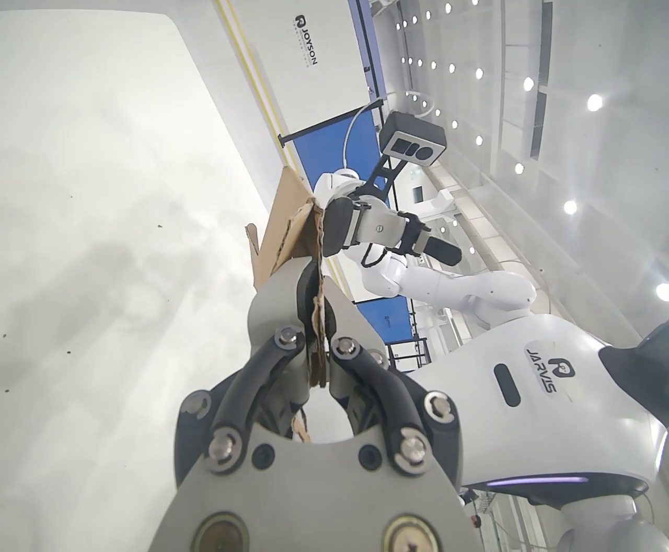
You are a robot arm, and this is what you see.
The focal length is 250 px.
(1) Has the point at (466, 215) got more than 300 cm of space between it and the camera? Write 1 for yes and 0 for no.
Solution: 1
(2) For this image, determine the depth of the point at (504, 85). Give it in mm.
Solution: 4097
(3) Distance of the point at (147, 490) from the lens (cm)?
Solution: 25.0
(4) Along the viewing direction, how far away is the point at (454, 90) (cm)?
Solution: 534.2
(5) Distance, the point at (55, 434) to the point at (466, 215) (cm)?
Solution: 685.0
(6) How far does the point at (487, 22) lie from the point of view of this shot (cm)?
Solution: 387.7
